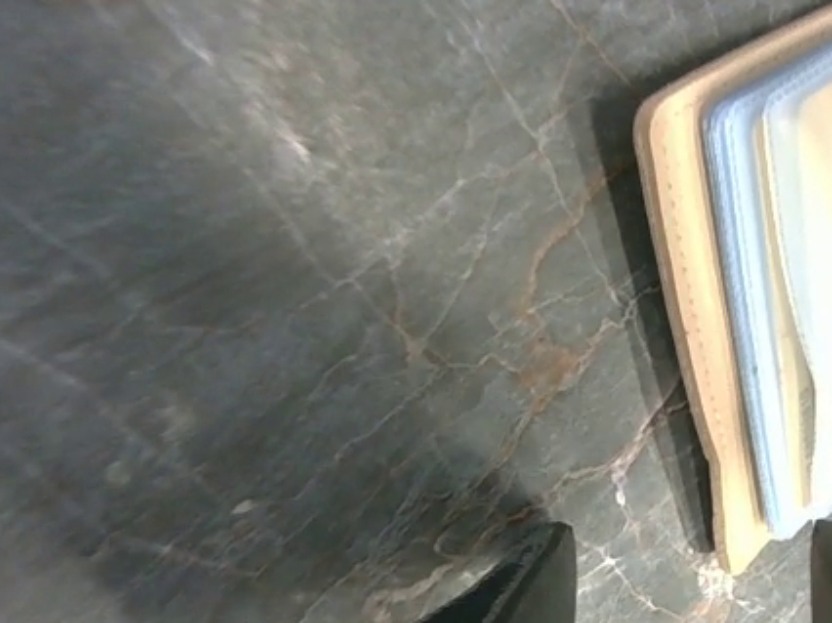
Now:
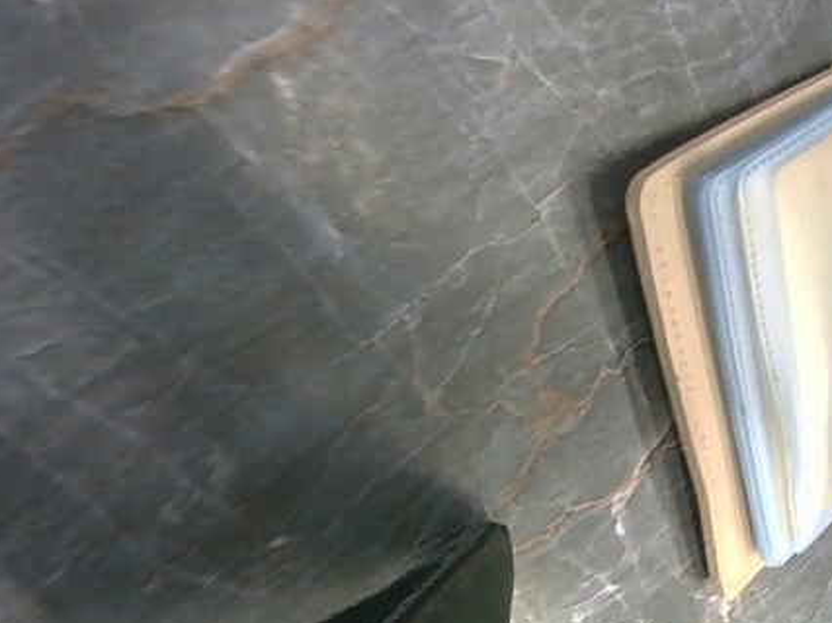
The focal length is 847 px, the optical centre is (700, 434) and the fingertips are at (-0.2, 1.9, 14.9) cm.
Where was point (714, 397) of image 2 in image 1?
[724, 355]
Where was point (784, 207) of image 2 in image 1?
[805, 146]
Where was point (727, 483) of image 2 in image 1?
[736, 450]
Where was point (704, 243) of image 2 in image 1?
[717, 182]
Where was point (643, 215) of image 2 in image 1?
[652, 148]
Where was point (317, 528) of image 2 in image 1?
[287, 492]
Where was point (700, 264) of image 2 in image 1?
[712, 206]
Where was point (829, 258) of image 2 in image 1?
out of view
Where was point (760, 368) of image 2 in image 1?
[776, 324]
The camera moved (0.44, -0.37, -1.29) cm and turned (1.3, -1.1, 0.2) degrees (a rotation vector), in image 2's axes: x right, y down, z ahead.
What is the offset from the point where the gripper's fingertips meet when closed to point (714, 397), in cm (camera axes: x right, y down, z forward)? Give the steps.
In image 1: (724, 355)
Lens distortion: small
With the camera's turn undone = (724, 355) rotated by (-1.3, 1.1, -0.2) degrees = (740, 374)
Shift in x = 740 - 714 = 26 px
Pixels from centre = 740 - 700 = 40 px
Depth = (focal length * move right - pixels from centre * move ahead) / shift = (847 * 0.44 - 40 * (-1.29)) / 26 = (372.68 - (-51.6)) / 26 = 424.28 / 26 = 16.3 cm
Right of the camera = (x - centre x) * depth / focal length = (714 - 700) * 16.3 / 847 = 0.3 cm
Down from the camera = (y - centre y) * depth / focal length = (397 - 434) * 16.3 / 847 = -0.7 cm
Offset = (right, down, depth) - fingertips = (0.3, -0.7, 16.3) - (-0.2, 1.9, 14.9) = (0.5, -2.6, 1.4) cm
Would the fingertips close on that exact spot? no
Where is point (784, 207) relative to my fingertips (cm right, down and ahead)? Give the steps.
In image 1: (805, 146)
Lens distortion: small
With the camera's turn undone = (805, 146) rotated by (-1.3, 1.1, -0.2) degrees = (820, 166)
Shift in y = 166 - 207 = -41 px
Pixels from centre = 166 - 434 = -268 px
Depth = (focal length * move down - pixels from centre * move ahead) / shift = (847 * (-0.37) - (-268) * (-1.29)) / (-41) = (-313.39 - 345.72) / (-41) = -659.11 / (-41) = 16.1 cm
Right of the camera = (x - centre x) * depth / focal length = (784 - 700) * 16.1 / 847 = 1.6 cm
Down from the camera = (y - centre y) * depth / focal length = (207 - 434) * 16.1 / 847 = -4.3 cm
Offset = (right, down, depth) - fingertips = (1.6, -4.3, 16.1) - (-0.2, 1.9, 14.9) = (1.8, -6.2, 1.2) cm
Would the fingertips close on that exact spot? no
